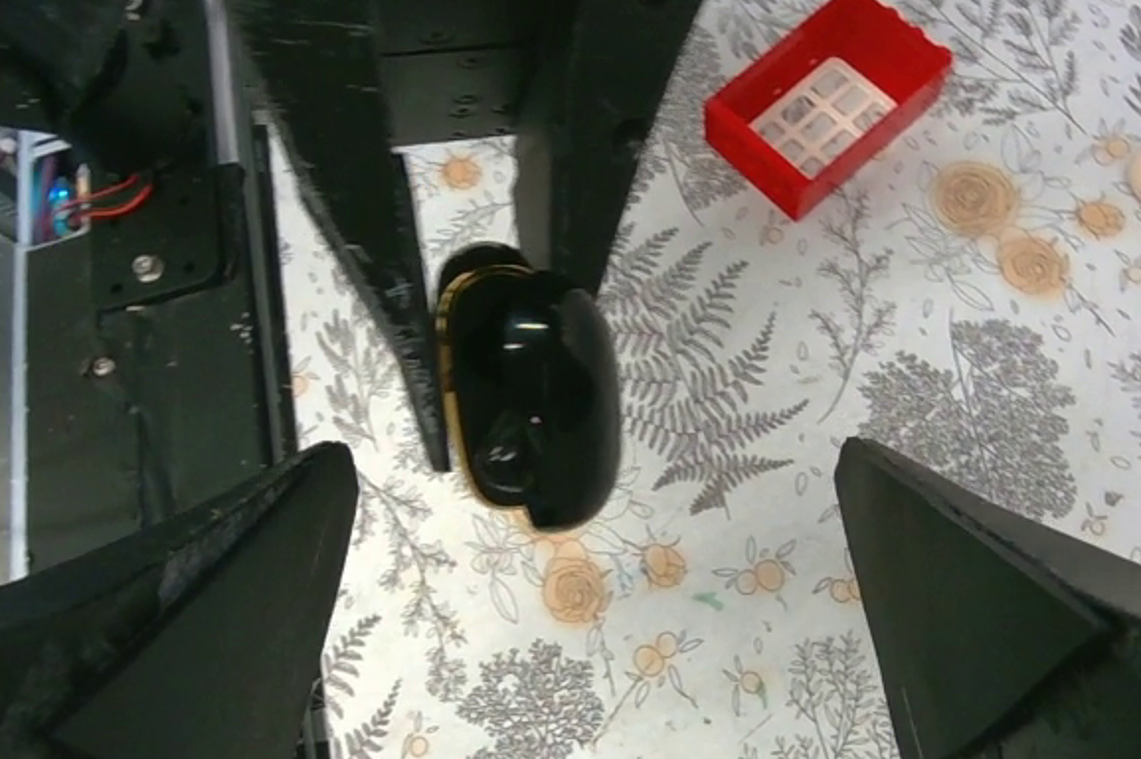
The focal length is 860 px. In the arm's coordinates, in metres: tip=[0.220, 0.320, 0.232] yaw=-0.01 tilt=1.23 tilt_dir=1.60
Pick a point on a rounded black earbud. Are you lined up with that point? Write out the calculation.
Rounded black earbud: at (525, 331)
Where the gripper would land, going straight down: (606, 479)
Offset right in the picture ≈ -0.012 m
Offset up in the picture ≈ 0.024 m
Picture right, in the arm's axes = (cos(yaw), sin(yaw)) = (cos(-0.01), sin(-0.01)) = (1.000, -0.010)
Picture up, in the arm's axes = (-sin(yaw), cos(yaw)) = (0.010, 1.000)
Move = offset right × picture right + offset up × picture up = -0.012 × (1.000, -0.010) + 0.024 × (0.010, 1.000) = (-0.012, 0.024) m
Target = tip + move = (0.220, 0.320) + (-0.012, 0.024) = (0.208, 0.344) m
Distance to move = √((-0.012)² + 0.024²) = 0.027 m
Lined up (within 0.02 m)? 0.027 ≥ 0.02, so no
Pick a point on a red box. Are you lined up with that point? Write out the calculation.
Red box: at (855, 48)
Where the gripper would land, going straight down: (606, 479)
Offset right in the picture ≈ 0.100 m
Offset up in the picture ≈ 0.249 m
Picture right, in the arm's axes = (cos(yaw), sin(yaw)) = (cos(-0.01), sin(-0.01)) = (1.000, -0.010)
Picture up, in the arm's axes = (-sin(yaw), cos(yaw)) = (0.010, 1.000)
Move = offset right × picture right + offset up × picture up = 0.100 × (1.000, -0.010) + 0.249 × (0.010, 1.000) = (0.102, 0.248) m
Target = tip + move = (0.220, 0.320) + (0.102, 0.248) = (0.322, 0.568) m
Distance to move = √(0.102² + 0.248²) = 0.268 m
Lined up (within 0.02 m)? 0.268 ≥ 0.02, so no
